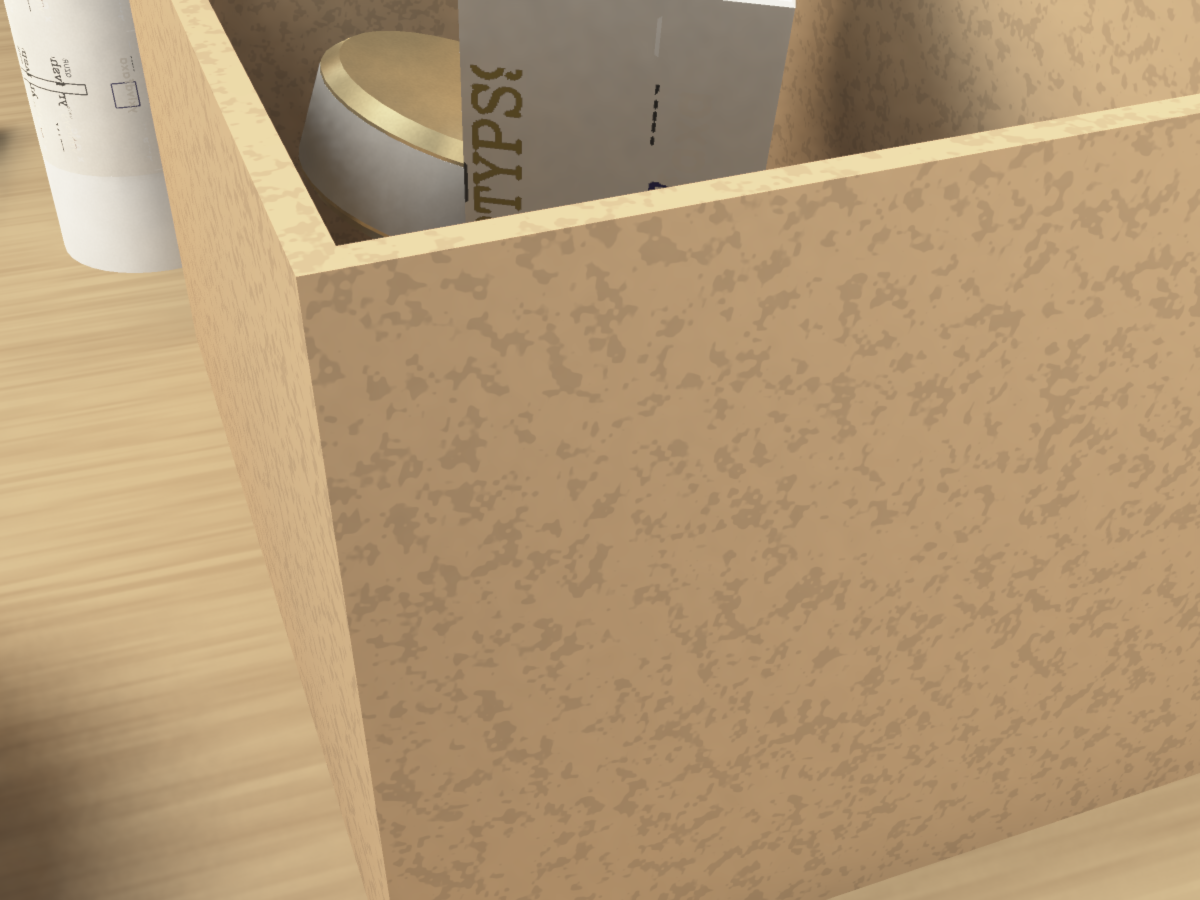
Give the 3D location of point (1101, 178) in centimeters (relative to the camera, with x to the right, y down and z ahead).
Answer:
(8.1, -4.4, 23.4)

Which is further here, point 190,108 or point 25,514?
point 25,514

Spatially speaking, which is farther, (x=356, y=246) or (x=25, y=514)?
(x=25, y=514)

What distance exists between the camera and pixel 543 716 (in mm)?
254

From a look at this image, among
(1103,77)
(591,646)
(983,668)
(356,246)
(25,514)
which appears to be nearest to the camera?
(356,246)

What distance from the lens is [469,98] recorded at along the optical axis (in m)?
0.314

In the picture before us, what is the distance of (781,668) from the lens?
270 millimetres

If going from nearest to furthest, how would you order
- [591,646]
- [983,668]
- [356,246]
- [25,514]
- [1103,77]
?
[356,246]
[591,646]
[983,668]
[1103,77]
[25,514]

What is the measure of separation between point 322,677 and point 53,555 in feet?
0.506

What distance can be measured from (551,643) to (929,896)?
12.4cm

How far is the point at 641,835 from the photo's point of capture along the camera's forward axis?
28.1cm

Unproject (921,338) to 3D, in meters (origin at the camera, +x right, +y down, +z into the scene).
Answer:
(0.053, -0.018, 0.239)

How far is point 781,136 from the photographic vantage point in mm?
481

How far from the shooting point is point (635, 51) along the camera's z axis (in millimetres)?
300

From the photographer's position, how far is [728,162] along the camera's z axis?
321mm

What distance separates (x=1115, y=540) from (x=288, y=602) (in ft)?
0.625

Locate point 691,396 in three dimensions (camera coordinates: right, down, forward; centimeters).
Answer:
(1.4, -0.8, 22.8)

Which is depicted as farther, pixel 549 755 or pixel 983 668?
pixel 983 668

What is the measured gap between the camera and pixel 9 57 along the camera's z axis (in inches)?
30.27

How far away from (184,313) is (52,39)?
0.105 meters

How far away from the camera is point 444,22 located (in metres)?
0.485

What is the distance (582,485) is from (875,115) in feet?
0.764

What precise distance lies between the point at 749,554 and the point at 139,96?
36.5cm
